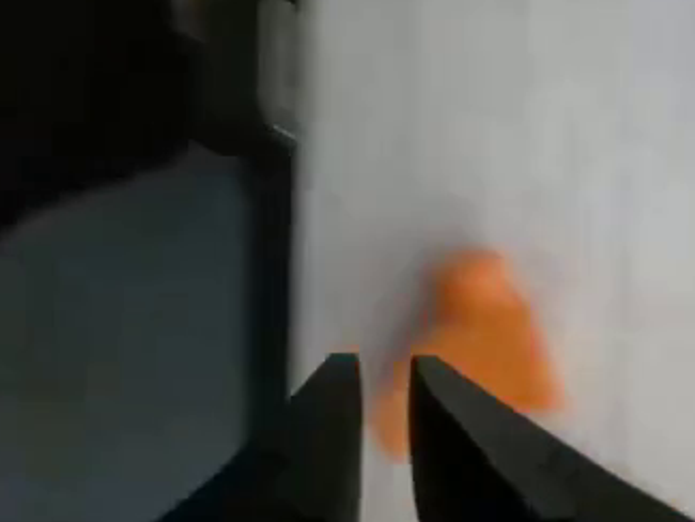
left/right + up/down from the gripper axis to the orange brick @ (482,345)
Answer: Right: 44 millimeters and down: 51 millimeters.
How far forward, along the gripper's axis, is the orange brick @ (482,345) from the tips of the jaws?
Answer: 114 millimeters.
